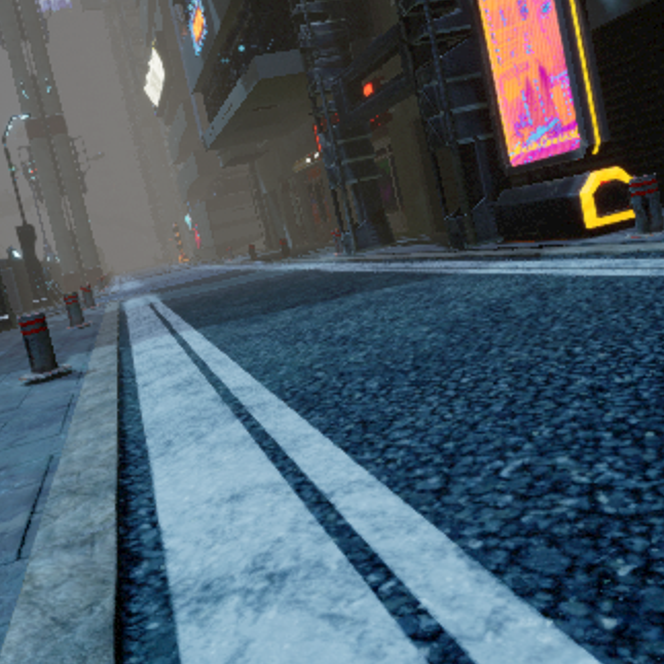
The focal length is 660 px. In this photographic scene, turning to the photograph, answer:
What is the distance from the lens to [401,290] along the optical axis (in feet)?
21.8

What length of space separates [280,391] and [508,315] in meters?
1.64

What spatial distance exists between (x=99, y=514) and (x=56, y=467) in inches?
35.3

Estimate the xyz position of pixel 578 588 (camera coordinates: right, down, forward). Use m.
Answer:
(0.50, 0.52, 1.45)

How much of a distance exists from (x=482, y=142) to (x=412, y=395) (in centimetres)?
687

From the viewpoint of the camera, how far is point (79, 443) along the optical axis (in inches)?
132

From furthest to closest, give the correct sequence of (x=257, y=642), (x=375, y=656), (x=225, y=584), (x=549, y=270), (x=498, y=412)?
(x=549, y=270)
(x=498, y=412)
(x=225, y=584)
(x=257, y=642)
(x=375, y=656)

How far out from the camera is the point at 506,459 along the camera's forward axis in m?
2.15

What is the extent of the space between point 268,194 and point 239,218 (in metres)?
11.4

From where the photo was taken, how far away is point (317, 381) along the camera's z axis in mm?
3668

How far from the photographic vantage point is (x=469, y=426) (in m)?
2.50

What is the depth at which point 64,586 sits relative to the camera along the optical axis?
1846 millimetres

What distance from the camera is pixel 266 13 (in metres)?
13.8

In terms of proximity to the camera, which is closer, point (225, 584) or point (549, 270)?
point (225, 584)

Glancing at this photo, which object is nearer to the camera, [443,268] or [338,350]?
[338,350]

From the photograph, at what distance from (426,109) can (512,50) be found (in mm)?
2544

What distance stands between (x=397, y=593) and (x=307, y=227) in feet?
73.3

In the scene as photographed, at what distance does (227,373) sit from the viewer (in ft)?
14.5

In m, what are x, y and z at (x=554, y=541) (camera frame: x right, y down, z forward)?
(0.52, 0.49, 1.64)

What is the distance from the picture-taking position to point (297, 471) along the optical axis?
94.6 inches

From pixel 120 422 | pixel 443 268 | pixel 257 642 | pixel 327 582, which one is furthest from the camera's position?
pixel 443 268

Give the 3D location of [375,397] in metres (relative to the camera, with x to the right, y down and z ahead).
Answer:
(0.19, 0.29, 3.12)

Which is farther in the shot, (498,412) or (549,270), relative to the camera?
(549,270)
